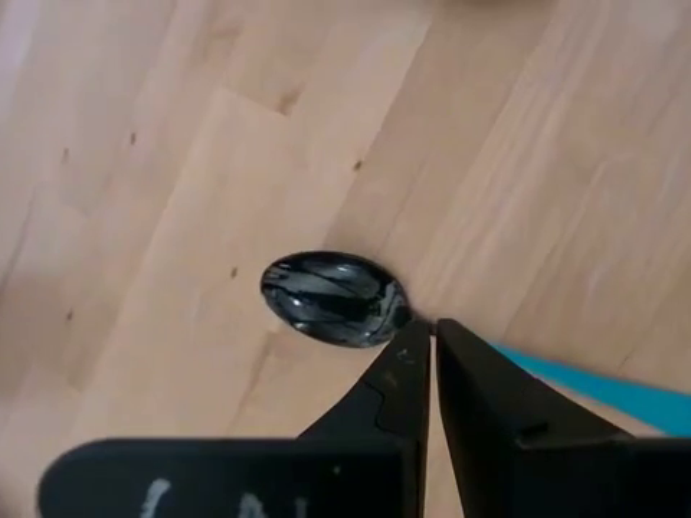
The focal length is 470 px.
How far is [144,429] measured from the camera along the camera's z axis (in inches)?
10.04

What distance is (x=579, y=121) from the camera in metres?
0.185

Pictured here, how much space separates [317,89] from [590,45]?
0.123m

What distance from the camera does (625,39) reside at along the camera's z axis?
18.0 centimetres

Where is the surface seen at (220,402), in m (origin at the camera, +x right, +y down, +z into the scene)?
(-0.062, 0.072, 0.240)

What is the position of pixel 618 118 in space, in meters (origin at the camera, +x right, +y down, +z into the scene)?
(0.111, -0.057, 0.180)

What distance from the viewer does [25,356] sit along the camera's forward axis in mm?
287

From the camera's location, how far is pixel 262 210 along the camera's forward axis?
9.29 inches

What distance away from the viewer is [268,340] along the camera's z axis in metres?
0.232

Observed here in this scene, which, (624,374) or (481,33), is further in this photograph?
(481,33)

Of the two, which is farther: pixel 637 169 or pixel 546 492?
pixel 637 169

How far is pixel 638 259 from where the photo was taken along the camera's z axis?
17.5 cm

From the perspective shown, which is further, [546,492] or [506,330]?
[506,330]

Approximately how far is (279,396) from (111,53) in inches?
8.37

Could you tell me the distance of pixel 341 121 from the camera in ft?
0.732

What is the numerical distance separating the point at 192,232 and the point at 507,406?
0.708 feet

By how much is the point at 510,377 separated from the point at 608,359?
134 mm

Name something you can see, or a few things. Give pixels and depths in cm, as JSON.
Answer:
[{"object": "light blue handle", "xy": [613, 399], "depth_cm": 17.6}, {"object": "spoon", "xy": [333, 300], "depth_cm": 19.6}]
